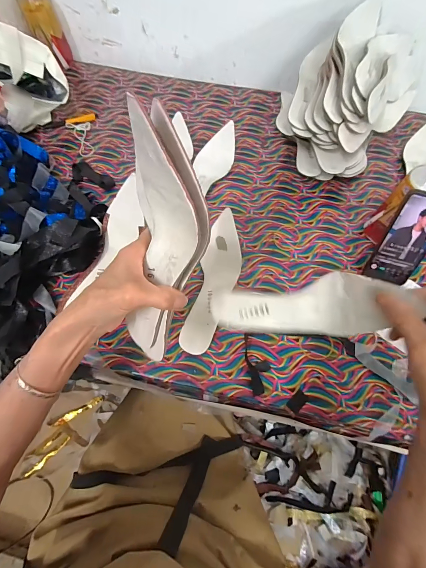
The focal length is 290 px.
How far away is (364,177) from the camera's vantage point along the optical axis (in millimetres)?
645

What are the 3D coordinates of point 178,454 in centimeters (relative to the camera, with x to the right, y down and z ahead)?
(-6.2, 30.5, 51.4)

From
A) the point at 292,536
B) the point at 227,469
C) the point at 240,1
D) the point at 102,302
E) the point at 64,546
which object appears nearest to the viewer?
the point at 102,302

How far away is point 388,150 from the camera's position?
27.20 inches

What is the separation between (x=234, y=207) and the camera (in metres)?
0.59

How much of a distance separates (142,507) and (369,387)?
39.4 cm

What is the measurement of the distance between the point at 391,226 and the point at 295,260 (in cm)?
16.3

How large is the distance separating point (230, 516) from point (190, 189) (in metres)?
0.51

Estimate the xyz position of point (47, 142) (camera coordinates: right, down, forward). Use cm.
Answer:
(-38.2, -32.7, 66.2)

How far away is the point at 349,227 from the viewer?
0.59 meters

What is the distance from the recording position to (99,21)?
0.71 meters

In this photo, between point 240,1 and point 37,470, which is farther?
point 37,470

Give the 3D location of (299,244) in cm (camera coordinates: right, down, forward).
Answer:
(16.8, -7.8, 56.2)

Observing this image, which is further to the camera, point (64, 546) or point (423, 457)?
point (64, 546)

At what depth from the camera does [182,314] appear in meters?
0.50

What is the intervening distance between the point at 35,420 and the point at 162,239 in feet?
0.79

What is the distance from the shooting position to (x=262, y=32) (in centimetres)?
70.4

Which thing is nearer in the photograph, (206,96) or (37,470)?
(206,96)

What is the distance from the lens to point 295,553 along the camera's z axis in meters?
0.93

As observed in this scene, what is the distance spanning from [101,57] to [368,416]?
1.05 metres

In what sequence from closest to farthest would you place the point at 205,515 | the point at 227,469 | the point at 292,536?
the point at 205,515 < the point at 227,469 < the point at 292,536

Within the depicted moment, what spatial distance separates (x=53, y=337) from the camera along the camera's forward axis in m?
0.28

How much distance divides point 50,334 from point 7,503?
107.0cm
